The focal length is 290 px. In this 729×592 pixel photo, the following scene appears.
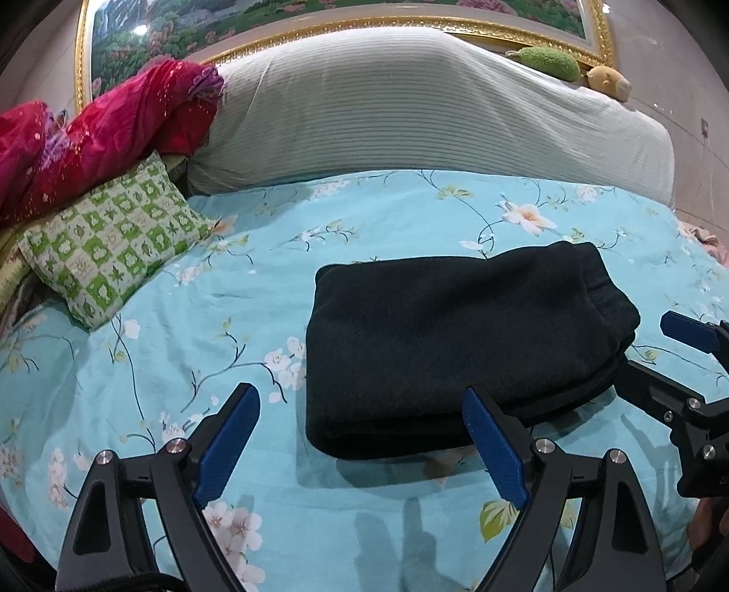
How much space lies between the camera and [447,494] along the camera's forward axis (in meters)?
0.153

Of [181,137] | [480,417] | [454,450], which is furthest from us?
[181,137]

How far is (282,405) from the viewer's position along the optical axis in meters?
0.228

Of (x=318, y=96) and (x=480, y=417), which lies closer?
(x=480, y=417)

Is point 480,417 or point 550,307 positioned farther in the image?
point 550,307

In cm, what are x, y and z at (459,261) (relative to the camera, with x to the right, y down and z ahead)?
(8.2, -3.1, 23.7)

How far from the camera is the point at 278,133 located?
0.592 meters

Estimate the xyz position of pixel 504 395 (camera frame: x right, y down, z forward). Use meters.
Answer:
(0.087, 0.061, 0.154)

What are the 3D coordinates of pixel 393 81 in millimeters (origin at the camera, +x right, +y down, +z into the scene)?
(67, -495, 521)

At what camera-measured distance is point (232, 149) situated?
0.608 m

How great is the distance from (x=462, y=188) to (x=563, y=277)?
37.1 cm

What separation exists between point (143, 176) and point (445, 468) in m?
0.718

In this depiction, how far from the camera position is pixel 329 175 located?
0.644 meters

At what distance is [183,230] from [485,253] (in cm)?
55.1

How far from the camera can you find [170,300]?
357 mm

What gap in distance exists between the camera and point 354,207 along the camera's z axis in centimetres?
50.7

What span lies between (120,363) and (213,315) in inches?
5.89

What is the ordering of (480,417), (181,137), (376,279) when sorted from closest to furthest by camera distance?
(480,417) < (376,279) < (181,137)

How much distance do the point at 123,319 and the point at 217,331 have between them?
0.614ft

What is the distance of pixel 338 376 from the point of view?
16.9 centimetres

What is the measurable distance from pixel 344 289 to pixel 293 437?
126mm

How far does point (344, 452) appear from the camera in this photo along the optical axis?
173mm

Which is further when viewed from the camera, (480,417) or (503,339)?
(503,339)
